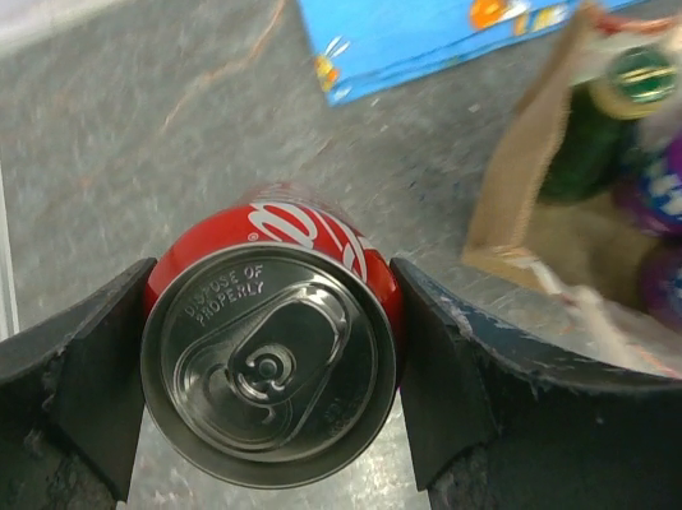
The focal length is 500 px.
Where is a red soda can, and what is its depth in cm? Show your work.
Pixel: (275, 332)
Endpoints: (176, 240), (366, 448)
Apparent size = sqrt((366 - 176)**2 + (448 - 240)**2) = 282 px
Actual size ~ 6.2 cm
Distance from the camera = focal length * actual size / apparent size = 500 * 6.2 / 282 = 11.0 cm
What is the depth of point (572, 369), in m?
0.070
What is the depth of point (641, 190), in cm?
30.2
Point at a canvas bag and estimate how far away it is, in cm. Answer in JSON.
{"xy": [577, 254], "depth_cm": 35.8}
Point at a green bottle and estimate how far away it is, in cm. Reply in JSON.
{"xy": [637, 82], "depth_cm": 20.0}
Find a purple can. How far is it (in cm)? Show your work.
Pixel: (660, 273)
Endpoints: (660, 249), (660, 320)
Apparent size = 320 - 249 = 71 px
Actual size ~ 4.7 cm
Distance from the camera = focal length * actual size / apparent size = 500 * 4.7 / 71 = 33.1 cm
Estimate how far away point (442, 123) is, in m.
0.403
